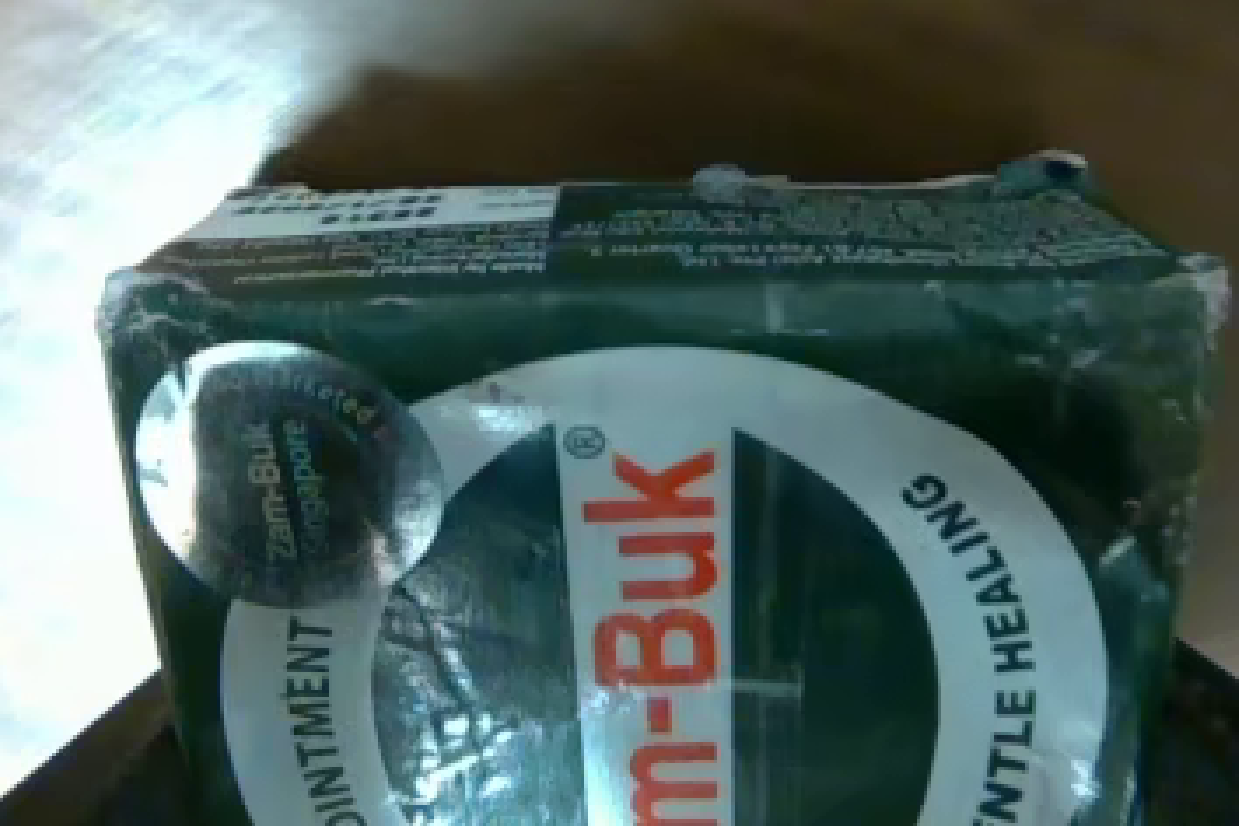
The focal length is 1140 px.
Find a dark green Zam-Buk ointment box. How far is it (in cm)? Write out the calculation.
Position in the image: (663, 484)
Edge pixels: (141, 559), (1183, 530)
Apparent span = √((1183 - 141)² + (559 - 530)²) = 1042 px
True span ≈ 6.1 cm
Depth = focal length × true span / apparent span = 1140 × 6.1 / 1042 = 6.7 cm
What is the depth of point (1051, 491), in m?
0.063
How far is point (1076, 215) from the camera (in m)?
0.072
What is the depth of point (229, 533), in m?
0.066
